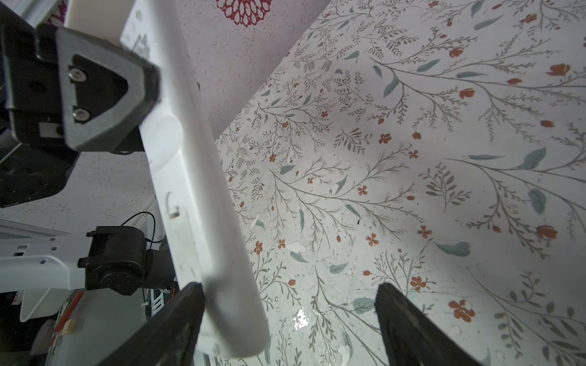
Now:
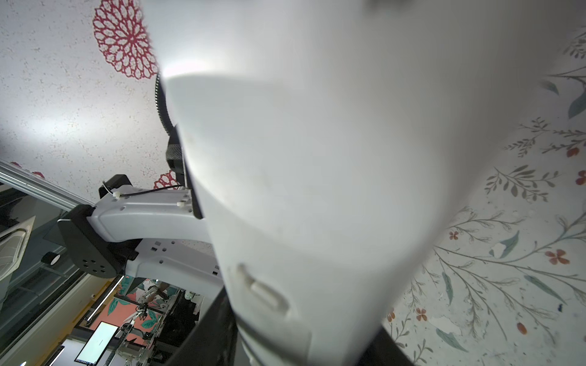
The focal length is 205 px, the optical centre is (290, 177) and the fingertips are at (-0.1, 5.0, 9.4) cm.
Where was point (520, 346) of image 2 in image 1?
[336, 250]
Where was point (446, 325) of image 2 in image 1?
[297, 247]
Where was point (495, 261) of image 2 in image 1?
[331, 197]
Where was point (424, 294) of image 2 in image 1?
[285, 227]
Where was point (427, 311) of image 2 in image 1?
[285, 240]
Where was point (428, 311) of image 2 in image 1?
[286, 240]
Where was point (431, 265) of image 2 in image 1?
[292, 205]
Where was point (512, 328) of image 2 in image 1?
[333, 240]
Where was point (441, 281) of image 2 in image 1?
[297, 216]
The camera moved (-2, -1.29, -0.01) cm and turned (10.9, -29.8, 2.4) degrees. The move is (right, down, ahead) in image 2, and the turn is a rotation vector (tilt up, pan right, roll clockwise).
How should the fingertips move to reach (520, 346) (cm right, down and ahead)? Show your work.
Match in image 1: (336, 250)
Lens distortion: small, but non-square pixels can throw off triangulation
Depth by eye ≈ 18.0 cm
Right of the camera ≈ 20.2 cm
Down from the camera ≈ 13.9 cm
Offset = (right, down, depth) - fingertips = (20.2, 13.9, 18.0) - (-0.1, 5.0, 9.4) = (20.3, 8.9, 8.6) cm
Between the fingers? no
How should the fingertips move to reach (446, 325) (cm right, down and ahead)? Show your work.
Match in image 1: (297, 247)
Lens distortion: small, but non-square pixels can throw off triangulation
Depth by eye ≈ 22.9 cm
Right of the camera ≈ 17.5 cm
Down from the camera ≈ 15.6 cm
Offset = (right, down, depth) - fingertips = (17.5, 15.6, 22.9) - (-0.1, 5.0, 9.4) = (17.6, 10.6, 13.5) cm
Between the fingers? no
